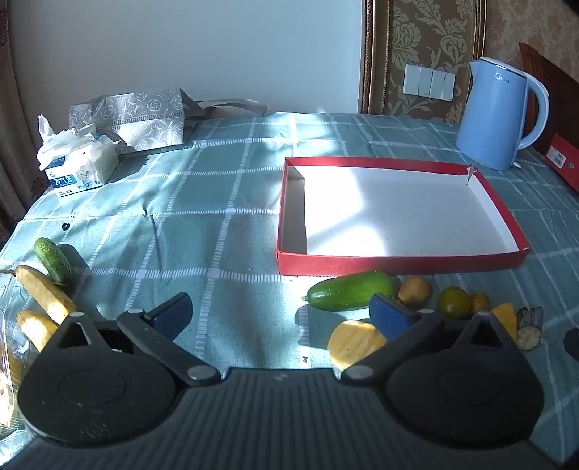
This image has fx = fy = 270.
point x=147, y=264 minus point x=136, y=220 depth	-5.5 cm
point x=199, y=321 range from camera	22.2 cm
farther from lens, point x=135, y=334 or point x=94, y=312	Point x=94, y=312
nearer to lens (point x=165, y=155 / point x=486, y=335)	Point x=486, y=335
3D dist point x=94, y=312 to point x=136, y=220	14.8 cm
